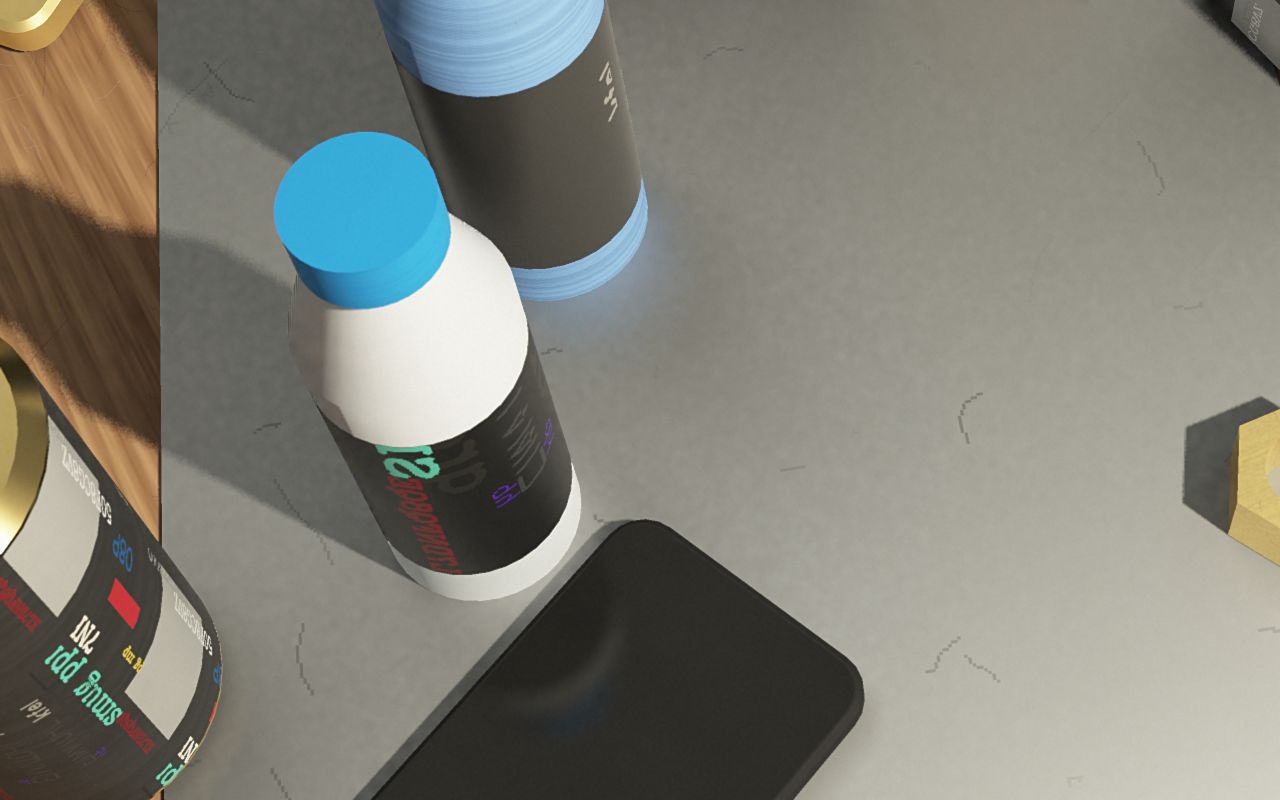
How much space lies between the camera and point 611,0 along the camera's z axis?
582 mm

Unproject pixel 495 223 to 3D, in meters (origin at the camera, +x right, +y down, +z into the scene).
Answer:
(-0.033, -0.041, 0.513)

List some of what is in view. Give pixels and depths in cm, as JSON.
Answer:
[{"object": "bottle", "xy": [424, 370], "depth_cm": 42.0}]

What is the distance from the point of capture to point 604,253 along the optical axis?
1.747 feet

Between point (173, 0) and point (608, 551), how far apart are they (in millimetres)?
209

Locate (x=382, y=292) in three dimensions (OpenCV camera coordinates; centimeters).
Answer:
(-4.6, -1.9, 40.2)

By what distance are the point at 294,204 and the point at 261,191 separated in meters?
0.168

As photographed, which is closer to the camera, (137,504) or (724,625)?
(724,625)

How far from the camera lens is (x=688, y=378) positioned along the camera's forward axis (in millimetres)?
528

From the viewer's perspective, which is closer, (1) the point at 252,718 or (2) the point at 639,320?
(1) the point at 252,718

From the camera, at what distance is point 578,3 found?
1.504ft

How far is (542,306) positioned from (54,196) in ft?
0.442

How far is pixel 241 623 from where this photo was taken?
511 mm

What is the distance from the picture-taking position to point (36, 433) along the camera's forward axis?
15.79 inches

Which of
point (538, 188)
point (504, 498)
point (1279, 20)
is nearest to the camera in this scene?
point (504, 498)

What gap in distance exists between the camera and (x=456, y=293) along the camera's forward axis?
41.7 cm

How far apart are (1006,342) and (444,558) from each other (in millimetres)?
142

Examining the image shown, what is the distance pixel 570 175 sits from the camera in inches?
19.65
